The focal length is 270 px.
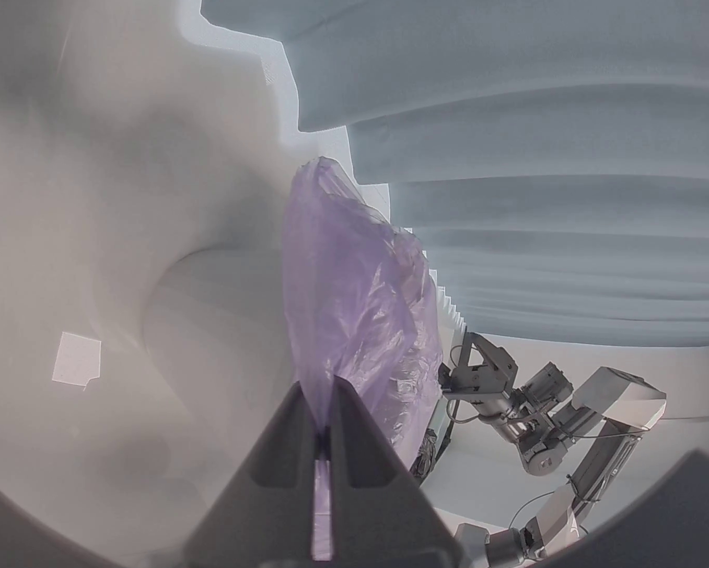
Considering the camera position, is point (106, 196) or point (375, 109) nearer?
point (106, 196)

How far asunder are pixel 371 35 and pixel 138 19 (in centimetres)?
28.3

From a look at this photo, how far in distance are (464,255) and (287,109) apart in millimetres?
708

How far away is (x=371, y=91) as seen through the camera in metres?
0.283

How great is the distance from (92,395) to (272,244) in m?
0.311

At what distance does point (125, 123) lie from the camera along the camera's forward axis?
18.3 centimetres

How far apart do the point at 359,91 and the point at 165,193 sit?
0.268 metres

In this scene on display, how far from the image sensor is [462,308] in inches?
62.80

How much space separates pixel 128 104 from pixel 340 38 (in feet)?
0.893

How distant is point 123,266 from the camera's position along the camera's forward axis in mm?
218

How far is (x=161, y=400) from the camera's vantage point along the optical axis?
274mm

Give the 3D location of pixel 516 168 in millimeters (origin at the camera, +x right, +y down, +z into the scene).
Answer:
(257, -168, 366)

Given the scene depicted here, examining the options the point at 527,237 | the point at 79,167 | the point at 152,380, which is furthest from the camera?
the point at 527,237

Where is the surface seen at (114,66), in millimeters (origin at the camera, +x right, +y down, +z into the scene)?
(-242, -216, 151)

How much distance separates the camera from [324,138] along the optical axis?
0.466 m

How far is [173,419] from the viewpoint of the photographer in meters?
0.288

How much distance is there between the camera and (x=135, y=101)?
0.184 meters

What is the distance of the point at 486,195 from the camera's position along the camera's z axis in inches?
21.15

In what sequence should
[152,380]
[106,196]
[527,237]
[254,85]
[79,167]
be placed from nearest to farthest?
[79,167] → [106,196] → [152,380] → [254,85] → [527,237]

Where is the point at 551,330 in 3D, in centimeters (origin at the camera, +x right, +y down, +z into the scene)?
(127.1, 33.0, 157.5)

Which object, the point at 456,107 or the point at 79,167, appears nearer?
the point at 79,167

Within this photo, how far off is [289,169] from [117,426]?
434 millimetres

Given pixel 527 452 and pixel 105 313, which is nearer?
pixel 105 313
